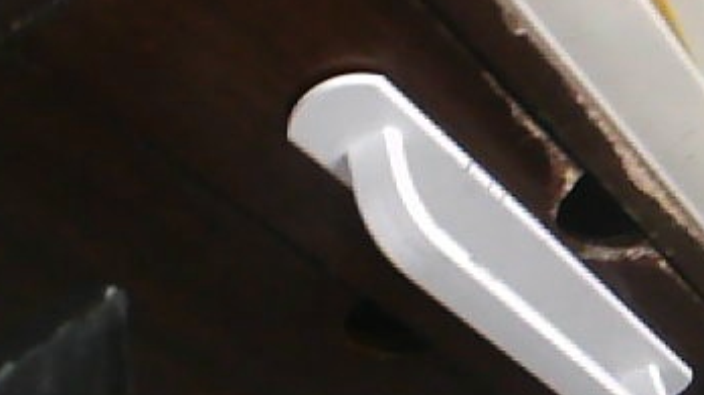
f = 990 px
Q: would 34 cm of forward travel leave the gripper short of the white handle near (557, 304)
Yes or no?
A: no
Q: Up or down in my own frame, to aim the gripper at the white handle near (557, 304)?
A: down
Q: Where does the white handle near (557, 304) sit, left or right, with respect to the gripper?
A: right
